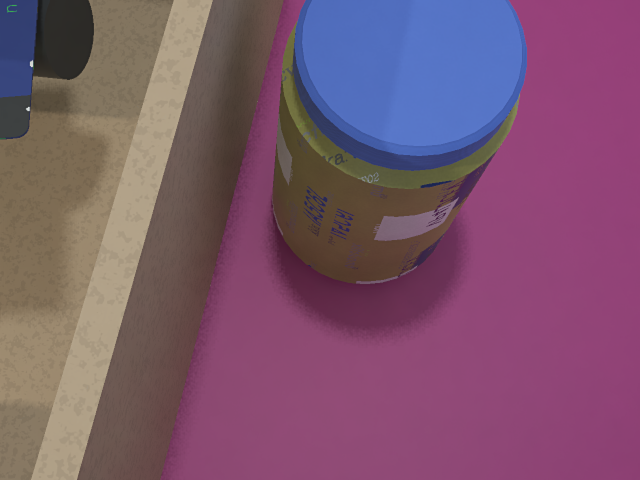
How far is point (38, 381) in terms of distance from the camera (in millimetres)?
367

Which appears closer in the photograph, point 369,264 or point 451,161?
point 451,161

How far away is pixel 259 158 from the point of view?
0.40 metres

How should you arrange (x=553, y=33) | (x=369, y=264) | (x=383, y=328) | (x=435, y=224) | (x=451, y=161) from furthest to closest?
1. (x=553, y=33)
2. (x=383, y=328)
3. (x=369, y=264)
4. (x=435, y=224)
5. (x=451, y=161)

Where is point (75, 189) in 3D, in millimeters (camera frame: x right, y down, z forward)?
(-97, -20, 390)

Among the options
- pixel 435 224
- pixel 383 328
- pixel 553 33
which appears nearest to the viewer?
pixel 435 224

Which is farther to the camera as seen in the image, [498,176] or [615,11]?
[615,11]

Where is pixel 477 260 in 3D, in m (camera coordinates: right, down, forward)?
(0.064, 0.008, 0.397)

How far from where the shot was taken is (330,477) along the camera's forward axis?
1.204 feet

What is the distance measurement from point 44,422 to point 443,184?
7.01 inches

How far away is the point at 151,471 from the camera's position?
32.7 centimetres

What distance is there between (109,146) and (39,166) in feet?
0.09

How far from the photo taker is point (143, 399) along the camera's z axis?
0.27m

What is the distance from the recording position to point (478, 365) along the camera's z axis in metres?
0.38

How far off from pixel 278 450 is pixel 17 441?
0.10 metres

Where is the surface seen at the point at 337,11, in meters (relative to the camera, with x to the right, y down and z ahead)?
(0.005, -0.064, 0.276)

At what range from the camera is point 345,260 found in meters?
0.36

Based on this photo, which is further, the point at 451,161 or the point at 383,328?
the point at 383,328

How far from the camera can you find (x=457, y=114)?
0.884 feet

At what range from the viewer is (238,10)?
283mm

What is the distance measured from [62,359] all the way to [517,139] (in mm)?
205

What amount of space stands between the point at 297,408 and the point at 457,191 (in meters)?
0.12

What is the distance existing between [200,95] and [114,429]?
84mm
